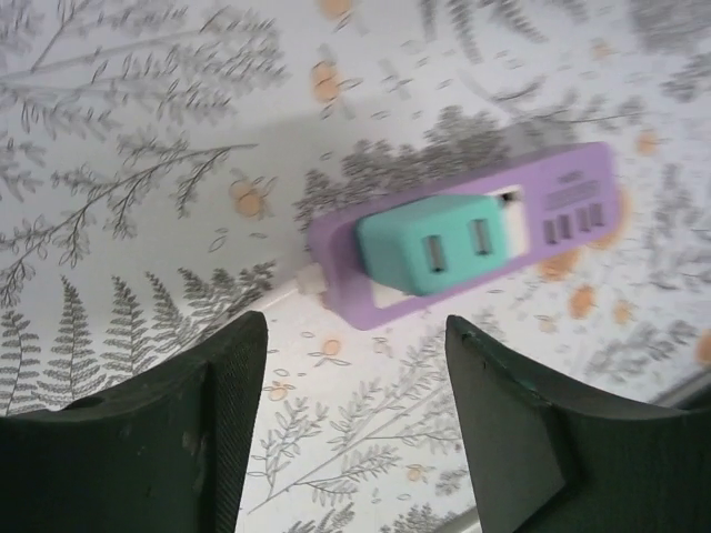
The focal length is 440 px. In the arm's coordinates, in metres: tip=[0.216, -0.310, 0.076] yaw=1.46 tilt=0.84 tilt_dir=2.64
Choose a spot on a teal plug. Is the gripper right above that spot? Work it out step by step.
Teal plug: pixel (439, 244)
Spot straight below the gripper: (312, 298)
Gap right in the image ≈ 0.023 m
Gap up in the image ≈ 0.027 m
Image right, in the arm's axes = (cos(yaw), sin(yaw)) = (cos(1.46), sin(1.46)) = (0.111, 0.994)
Image up, in the arm's axes = (-sin(yaw), cos(yaw)) = (-0.994, 0.111)
Move = gap right × image right + gap up × image up = 0.023 × (0.111, 0.994) + 0.027 × (-0.994, 0.111) = (-0.024, 0.026) m
Target = tip + move = (0.216, -0.310) + (-0.024, 0.026) = (0.192, -0.284) m
Length of the move = √((-0.024)² + 0.026²) = 0.035 m
Lined up (within 0.02 m)? 0.035 ≥ 0.02, so no
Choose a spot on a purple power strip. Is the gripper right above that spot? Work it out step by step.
Purple power strip: pixel (567, 200)
Spot straight below the gripper: (312, 298)
Gap right in the image ≈ 0.124 m
Gap up in the image ≈ 0.044 m
Image right, in the arm's axes = (cos(yaw), sin(yaw)) = (cos(1.46), sin(1.46)) = (0.111, 0.994)
Image up, in the arm's axes = (-sin(yaw), cos(yaw)) = (-0.994, 0.111)
Move = gap right × image right + gap up × image up = 0.124 × (0.111, 0.994) + 0.044 × (-0.994, 0.111) = (-0.030, 0.128) m
Target = tip + move = (0.216, -0.310) + (-0.030, 0.128) = (0.186, -0.182) m
Length of the move = √((-0.030)² + 0.128²) = 0.131 m
Lined up (within 0.02 m)? 0.131 ≥ 0.02, so no
